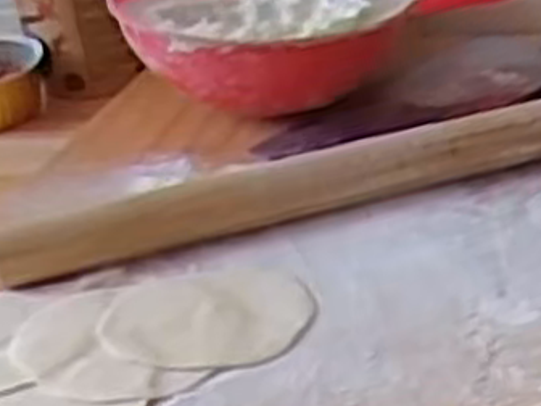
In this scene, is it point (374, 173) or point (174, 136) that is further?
point (174, 136)

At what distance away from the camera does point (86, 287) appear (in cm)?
49.7

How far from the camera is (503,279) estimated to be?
0.454 m

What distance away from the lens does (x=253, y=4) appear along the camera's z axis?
0.647 meters

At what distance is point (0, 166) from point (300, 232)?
0.229 m

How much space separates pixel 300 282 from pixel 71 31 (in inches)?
12.44

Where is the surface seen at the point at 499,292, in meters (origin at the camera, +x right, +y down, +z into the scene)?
(0.089, 0.035, 0.447)

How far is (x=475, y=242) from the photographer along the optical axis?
0.490 m

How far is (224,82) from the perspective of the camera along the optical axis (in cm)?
58.4

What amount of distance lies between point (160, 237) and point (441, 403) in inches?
6.48

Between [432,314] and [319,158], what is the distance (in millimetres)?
107

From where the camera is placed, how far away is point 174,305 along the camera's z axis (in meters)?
0.465

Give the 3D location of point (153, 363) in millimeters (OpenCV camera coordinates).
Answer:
(-43, 59, 424)

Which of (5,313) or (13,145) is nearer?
(5,313)

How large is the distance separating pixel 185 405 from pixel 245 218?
12.2 centimetres

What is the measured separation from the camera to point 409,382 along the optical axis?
403 mm

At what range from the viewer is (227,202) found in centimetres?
50.4

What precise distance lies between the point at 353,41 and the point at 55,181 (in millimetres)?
167

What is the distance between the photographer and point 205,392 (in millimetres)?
412

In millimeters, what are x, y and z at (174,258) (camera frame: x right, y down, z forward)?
(-41, 24, 506)
